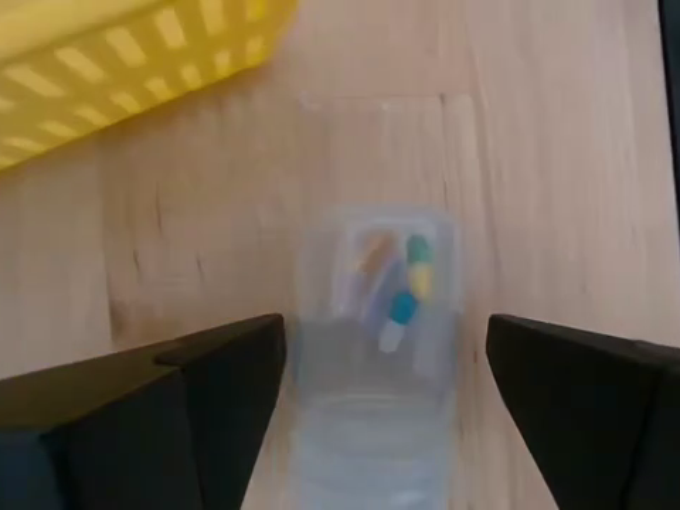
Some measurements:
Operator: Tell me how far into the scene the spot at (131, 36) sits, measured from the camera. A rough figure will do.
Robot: 7 cm
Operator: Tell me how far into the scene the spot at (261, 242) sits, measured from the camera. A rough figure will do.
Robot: 11 cm
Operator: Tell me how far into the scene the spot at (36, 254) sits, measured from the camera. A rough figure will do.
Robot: 10 cm
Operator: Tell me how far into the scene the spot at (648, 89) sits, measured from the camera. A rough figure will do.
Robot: 13 cm
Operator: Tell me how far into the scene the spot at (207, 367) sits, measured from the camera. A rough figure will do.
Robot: 7 cm
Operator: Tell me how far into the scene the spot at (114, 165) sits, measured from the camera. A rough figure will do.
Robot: 11 cm
